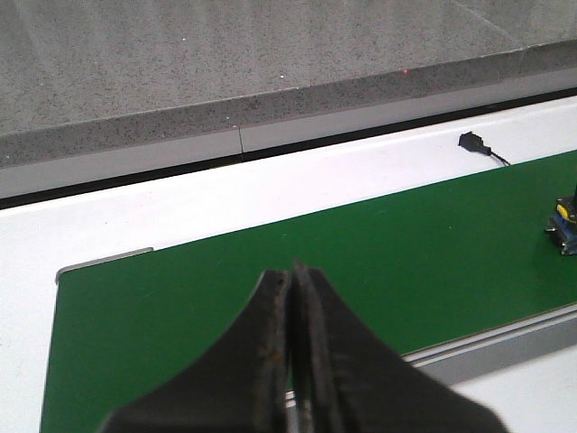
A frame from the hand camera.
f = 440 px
How far does the spot at 245,344 lie from the point of view of this shot in metres? Just the number. Answer: 0.074
Which is the more faraway one, the spot at 5,389 or the spot at 279,160? Answer: spot at 279,160
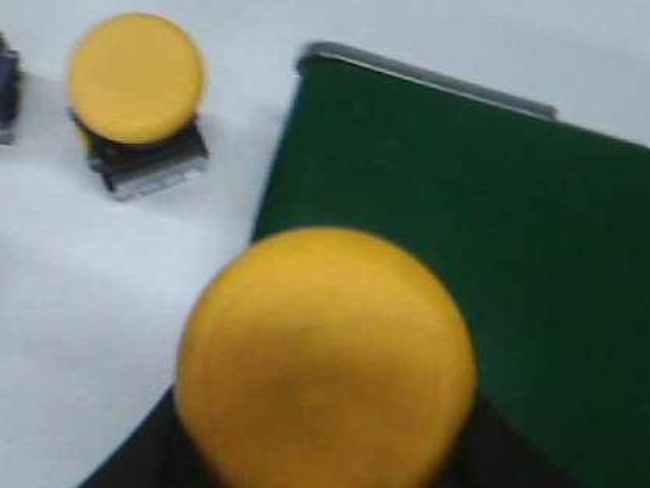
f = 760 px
How far does the spot at 2,136 lie from the point of view of this shot in metres? Just the number. Answer: 0.267
Which is the more faraway one, the spot at 332,108 or the spot at 627,108? Answer: spot at 627,108
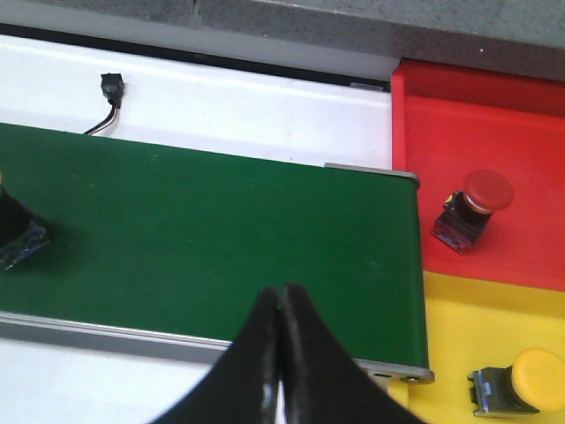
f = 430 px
How far does the spot at 458,105 lie from the point of view of this shot in metres? Just the number. Answer: 0.497
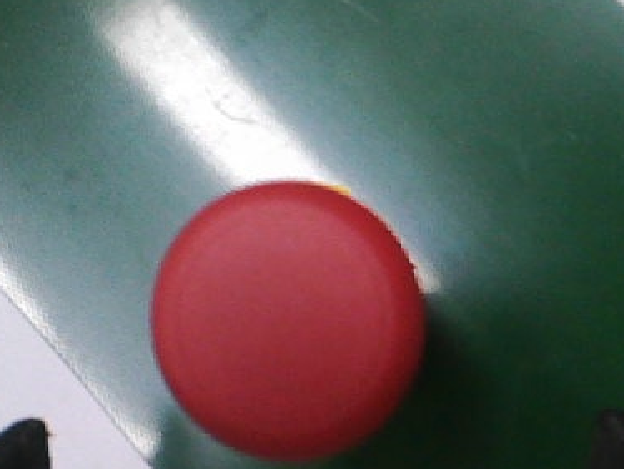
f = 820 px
How far does the spot at 147,157 lie from the point of view of this shot in metres? Just the number. Answer: 0.192
